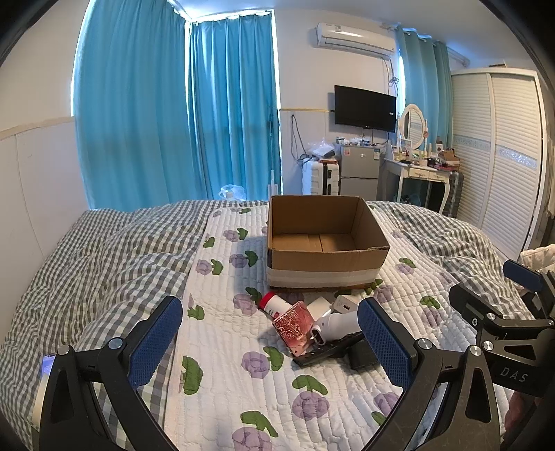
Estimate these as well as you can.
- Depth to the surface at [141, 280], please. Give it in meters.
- 0.29 m
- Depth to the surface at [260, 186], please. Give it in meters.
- 2.33 m
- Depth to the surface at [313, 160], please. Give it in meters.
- 1.83 m
